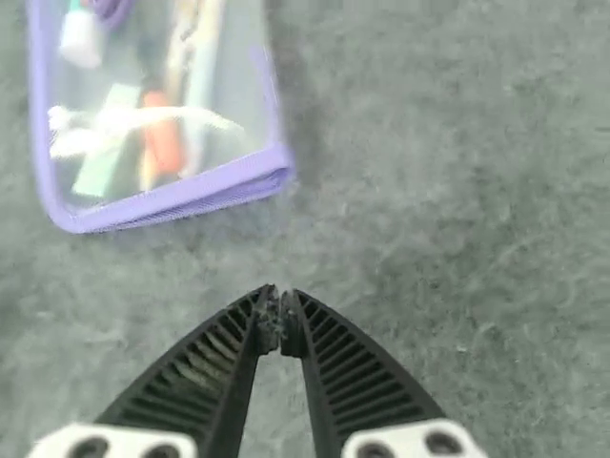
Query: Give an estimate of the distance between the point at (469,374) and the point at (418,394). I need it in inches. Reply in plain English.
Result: The 3D distance between the point at (469,374) and the point at (418,394) comes to 4.4 in.
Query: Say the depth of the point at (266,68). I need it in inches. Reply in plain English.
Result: Relative to the camera, the point at (266,68) sits at a depth of 9.3 in.
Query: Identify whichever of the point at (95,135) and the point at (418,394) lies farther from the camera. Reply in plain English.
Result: Of the point at (95,135) and the point at (418,394), the more distant from the viewpoint is the point at (95,135).
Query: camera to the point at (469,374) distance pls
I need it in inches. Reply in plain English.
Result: The scene depth at the point at (469,374) is 7.3 in.
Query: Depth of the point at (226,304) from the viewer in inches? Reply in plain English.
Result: The camera's distance to the point at (226,304) comes out to 7.9 in.
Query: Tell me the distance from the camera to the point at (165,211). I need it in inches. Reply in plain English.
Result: The range from the camera to the point at (165,211) is 7.8 in.
